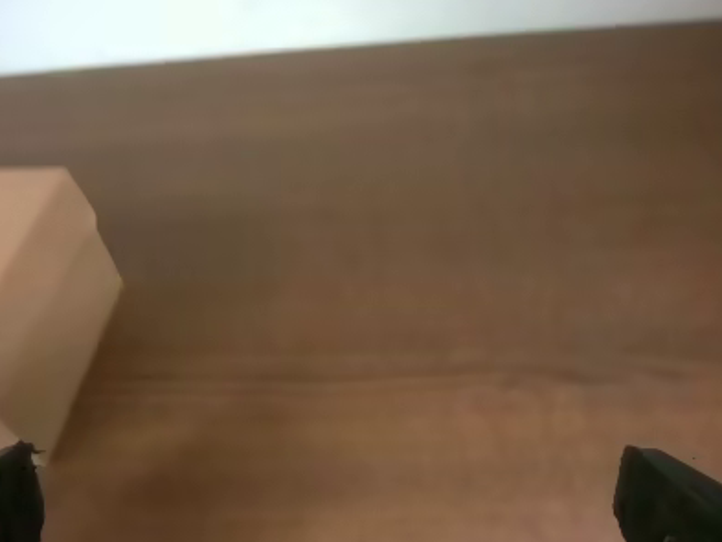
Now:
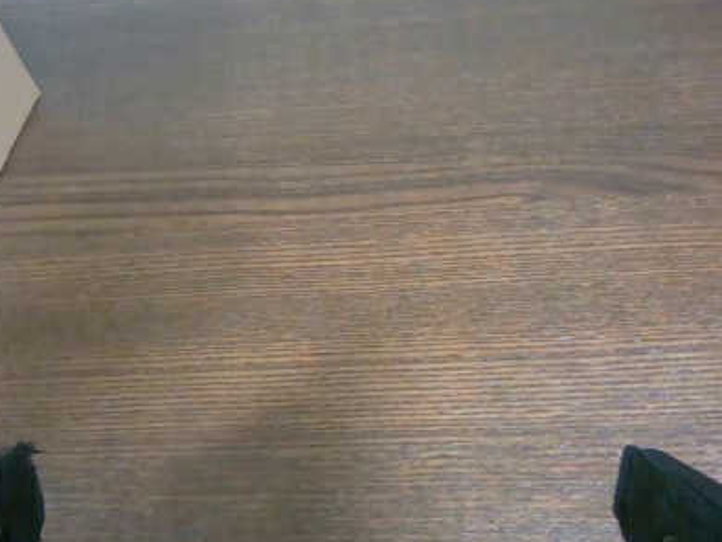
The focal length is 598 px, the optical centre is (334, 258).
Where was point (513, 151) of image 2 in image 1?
[491, 346]
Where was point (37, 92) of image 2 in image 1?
[122, 284]
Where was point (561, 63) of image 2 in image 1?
[529, 269]
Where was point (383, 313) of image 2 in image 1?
[391, 481]
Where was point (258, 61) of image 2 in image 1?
[293, 260]
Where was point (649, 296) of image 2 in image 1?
[592, 472]
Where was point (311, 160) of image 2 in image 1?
[335, 349]
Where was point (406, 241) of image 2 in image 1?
[409, 421]
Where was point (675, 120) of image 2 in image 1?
[615, 322]
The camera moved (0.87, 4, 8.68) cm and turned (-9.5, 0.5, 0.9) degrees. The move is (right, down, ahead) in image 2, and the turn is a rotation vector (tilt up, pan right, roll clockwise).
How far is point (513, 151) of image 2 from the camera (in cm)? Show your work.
In image 1: (491, 346)
Lens distortion: small
Without the rotation = (491, 346) rotated by (9.5, -0.5, -0.9) degrees = (484, 244)
Disparity in y = 244 − 151 = 93 px
Pixels from centre = 244 − 258 = -14 px
Depth = (focal length × move down − pixels from centre × move ahead) / disparity = (598 × 4 − (-14) × 8.68) / 93 = (2392 − (-121.52)) / 93 = 2513.52 / 93 = 27.0 cm
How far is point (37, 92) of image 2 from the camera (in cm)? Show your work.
In image 1: (122, 284)
Lens distortion: small
Without the rotation = (122, 284) rotated by (9.5, -0.5, -0.9) degrees = (114, 188)
Disparity in y = 188 − 92 = 96 px
Pixels from centre = 188 − 258 = -70 px
Depth = (focal length × move down − pixels from centre × move ahead) / disparity = (598 × 4 − (-70) × 8.68) / 96 = (2392 − (-607.6)) / 96 = 2999.6 / 96 = 31.2 cm
